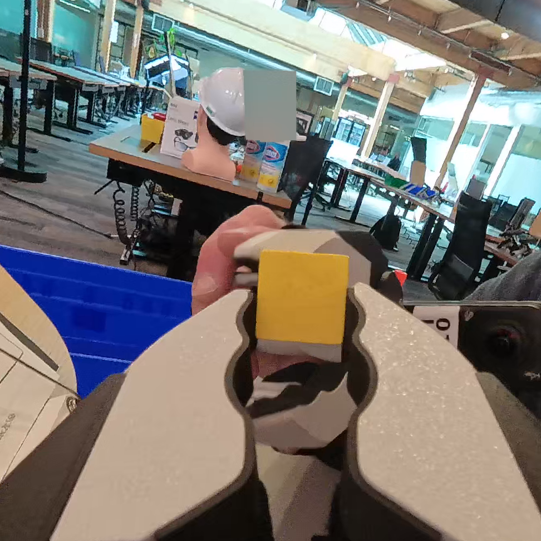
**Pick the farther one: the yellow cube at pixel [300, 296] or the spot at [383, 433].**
The yellow cube at pixel [300, 296].

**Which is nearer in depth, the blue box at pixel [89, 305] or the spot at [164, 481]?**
The spot at [164, 481].

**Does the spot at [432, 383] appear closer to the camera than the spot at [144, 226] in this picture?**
Yes.

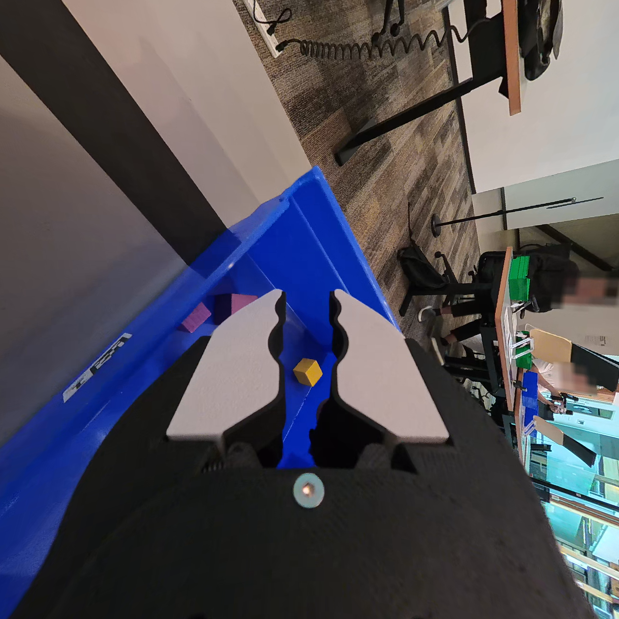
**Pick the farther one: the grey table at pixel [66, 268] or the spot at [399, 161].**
The spot at [399, 161].

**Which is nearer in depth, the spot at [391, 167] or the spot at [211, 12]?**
The spot at [211, 12].

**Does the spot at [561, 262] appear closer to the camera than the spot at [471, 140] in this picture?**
Yes.

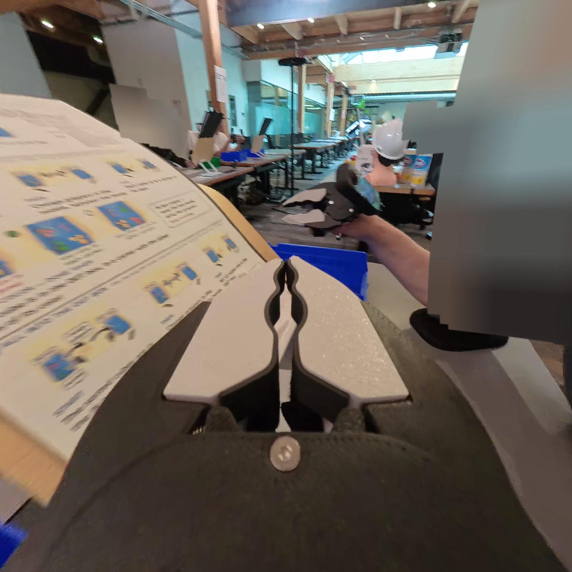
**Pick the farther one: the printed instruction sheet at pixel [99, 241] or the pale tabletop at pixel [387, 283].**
The pale tabletop.

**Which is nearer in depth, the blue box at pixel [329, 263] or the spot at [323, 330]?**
The spot at [323, 330].

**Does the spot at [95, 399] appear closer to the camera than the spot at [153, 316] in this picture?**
Yes.

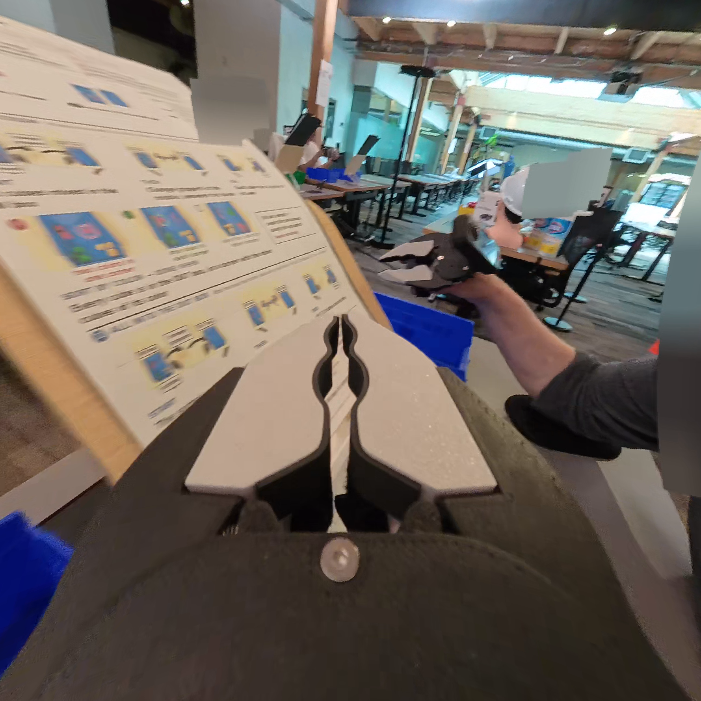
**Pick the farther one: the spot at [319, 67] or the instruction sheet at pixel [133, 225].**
The spot at [319, 67].

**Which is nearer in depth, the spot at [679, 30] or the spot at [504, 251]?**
The spot at [504, 251].

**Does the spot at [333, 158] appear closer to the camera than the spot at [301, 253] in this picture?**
No.

